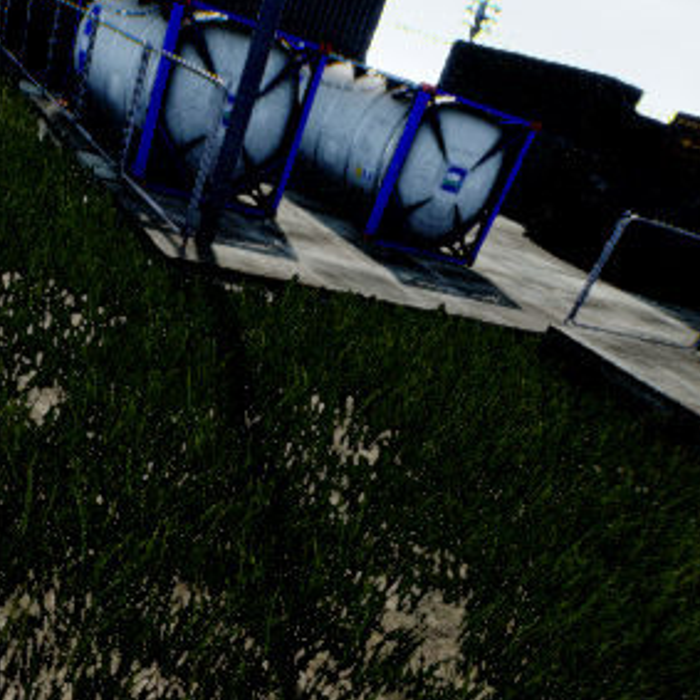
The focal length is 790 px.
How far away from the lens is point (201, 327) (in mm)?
8861

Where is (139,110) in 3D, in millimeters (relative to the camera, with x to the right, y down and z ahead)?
(-3888, -4217, 14909)

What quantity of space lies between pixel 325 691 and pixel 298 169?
58.8 feet

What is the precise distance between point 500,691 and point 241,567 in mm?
1668

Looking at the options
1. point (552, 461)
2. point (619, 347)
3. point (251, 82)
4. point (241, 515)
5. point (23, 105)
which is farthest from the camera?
point (23, 105)

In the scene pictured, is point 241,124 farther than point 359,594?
Yes

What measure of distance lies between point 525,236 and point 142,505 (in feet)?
82.7

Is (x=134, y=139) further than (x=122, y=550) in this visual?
Yes

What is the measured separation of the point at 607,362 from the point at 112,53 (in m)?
11.3

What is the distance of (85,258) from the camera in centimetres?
928

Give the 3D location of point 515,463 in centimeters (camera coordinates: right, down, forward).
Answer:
(162, 121, 837)

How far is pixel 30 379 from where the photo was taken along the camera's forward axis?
6.17m

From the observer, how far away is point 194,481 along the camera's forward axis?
552 cm

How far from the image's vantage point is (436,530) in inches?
256

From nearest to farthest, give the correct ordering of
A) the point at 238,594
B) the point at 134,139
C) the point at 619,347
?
the point at 238,594, the point at 619,347, the point at 134,139

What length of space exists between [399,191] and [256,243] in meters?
4.86

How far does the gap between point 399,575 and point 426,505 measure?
1542 mm

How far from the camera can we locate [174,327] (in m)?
8.23

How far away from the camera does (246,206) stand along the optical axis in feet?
52.1

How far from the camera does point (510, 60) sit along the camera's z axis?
155ft

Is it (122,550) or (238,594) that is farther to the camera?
(238,594)

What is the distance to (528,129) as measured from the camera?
1837 cm

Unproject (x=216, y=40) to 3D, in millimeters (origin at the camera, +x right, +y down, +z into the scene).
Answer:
(-2407, -5107, 14526)
